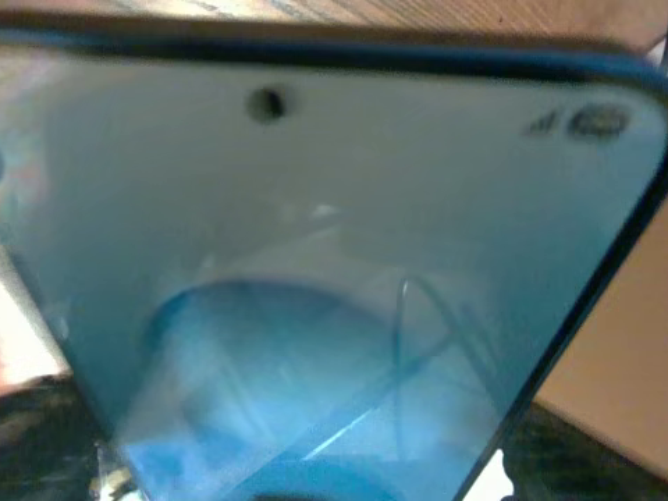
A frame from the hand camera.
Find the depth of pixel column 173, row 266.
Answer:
That's 6.3 cm.
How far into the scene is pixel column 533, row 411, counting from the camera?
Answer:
About 8.6 cm from the camera.
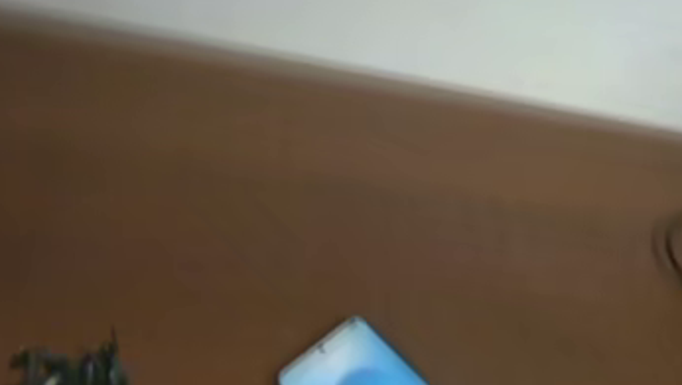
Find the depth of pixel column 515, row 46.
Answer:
That's 62.4 cm.
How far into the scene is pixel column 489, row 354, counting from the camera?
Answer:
About 45.1 cm from the camera.
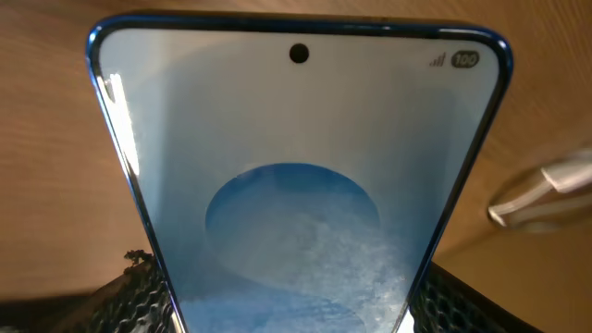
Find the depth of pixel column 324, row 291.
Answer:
That's 8.5 cm.
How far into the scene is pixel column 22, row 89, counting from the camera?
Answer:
About 11.4 cm from the camera.
